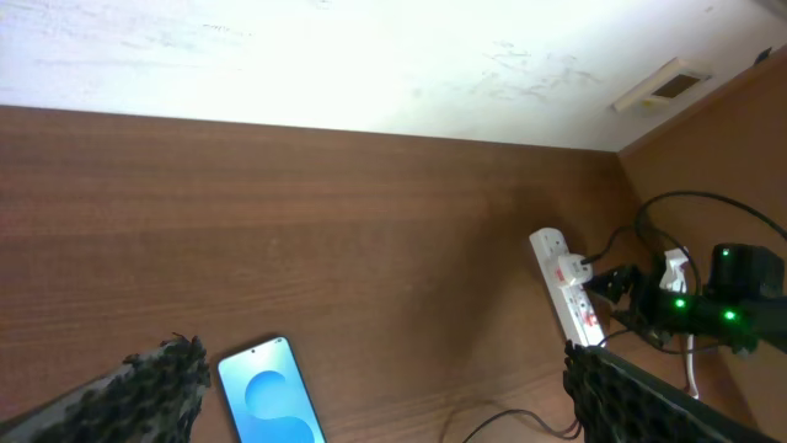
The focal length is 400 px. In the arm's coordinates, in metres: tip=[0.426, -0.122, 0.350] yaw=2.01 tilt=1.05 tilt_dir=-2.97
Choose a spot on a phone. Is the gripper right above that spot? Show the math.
Phone: pixel (274, 417)
Spot straight below the gripper: (229, 429)
Offset right in the image ≈ 0.040 m
Offset up in the image ≈ 0.011 m
Image right, in the arm's axes = (cos(yaw), sin(yaw)) = (cos(2.01), sin(2.01)) = (-0.425, 0.905)
Image up, in the arm's axes = (-sin(yaw), cos(yaw)) = (-0.905, -0.425)
Move = offset right * image right + offset up * image up = 0.040 * (-0.425, 0.905) + 0.011 * (-0.905, -0.425) = (-0.027, 0.032) m
Target = tip + move = (0.426, -0.122) + (-0.027, 0.032) = (0.399, -0.090) m
Distance to move = sqrt((-0.027)^2 + 0.032^2) = 0.042 m
Lined up (within 0.02 m)? 0.042 >= 0.02, so no
